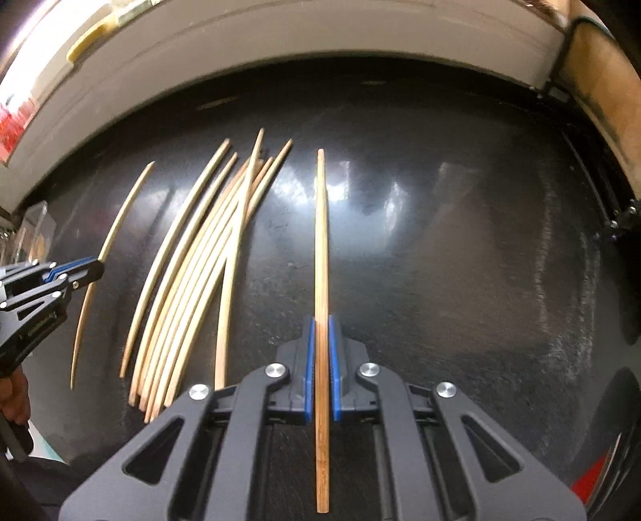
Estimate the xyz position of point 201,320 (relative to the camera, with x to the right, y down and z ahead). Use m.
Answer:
(-0.087, 0.041, 0.158)

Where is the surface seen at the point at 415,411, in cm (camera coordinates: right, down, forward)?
(2.9, 4.6, 6.2)

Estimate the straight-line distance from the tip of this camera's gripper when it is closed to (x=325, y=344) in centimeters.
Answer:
1.3

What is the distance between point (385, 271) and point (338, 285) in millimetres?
33

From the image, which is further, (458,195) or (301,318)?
(458,195)

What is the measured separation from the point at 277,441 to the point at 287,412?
0.337ft

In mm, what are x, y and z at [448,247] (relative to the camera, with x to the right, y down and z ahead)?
(94, -12, 166)

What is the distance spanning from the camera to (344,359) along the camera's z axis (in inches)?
3.38

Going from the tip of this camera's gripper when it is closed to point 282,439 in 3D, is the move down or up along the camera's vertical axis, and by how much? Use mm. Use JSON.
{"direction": "down", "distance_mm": 80}

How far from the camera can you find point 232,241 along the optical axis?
0.17m

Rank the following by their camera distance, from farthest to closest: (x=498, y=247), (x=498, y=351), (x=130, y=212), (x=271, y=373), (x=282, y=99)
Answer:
(x=282, y=99)
(x=130, y=212)
(x=498, y=247)
(x=498, y=351)
(x=271, y=373)

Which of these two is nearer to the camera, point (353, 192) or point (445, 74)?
point (353, 192)

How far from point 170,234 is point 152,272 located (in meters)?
0.04

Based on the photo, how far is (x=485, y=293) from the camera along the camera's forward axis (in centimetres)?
15.3

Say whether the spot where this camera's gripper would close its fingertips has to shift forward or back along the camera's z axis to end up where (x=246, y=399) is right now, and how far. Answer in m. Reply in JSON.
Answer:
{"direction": "back", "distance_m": 0.067}

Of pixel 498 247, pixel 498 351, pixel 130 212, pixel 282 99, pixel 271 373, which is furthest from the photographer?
pixel 282 99

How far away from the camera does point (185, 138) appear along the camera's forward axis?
23.2 cm

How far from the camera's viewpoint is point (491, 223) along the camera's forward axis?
170 mm

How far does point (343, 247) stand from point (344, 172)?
6.7cm

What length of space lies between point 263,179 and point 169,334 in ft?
0.47

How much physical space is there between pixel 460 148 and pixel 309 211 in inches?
6.54

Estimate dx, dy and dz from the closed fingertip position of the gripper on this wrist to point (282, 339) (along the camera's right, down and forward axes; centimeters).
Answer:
(-2.7, 1.3, 2.5)

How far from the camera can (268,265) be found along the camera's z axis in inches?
6.75

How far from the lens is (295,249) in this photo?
17.4cm

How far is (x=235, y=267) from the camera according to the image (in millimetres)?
170

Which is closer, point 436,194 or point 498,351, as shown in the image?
point 498,351

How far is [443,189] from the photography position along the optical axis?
183 millimetres
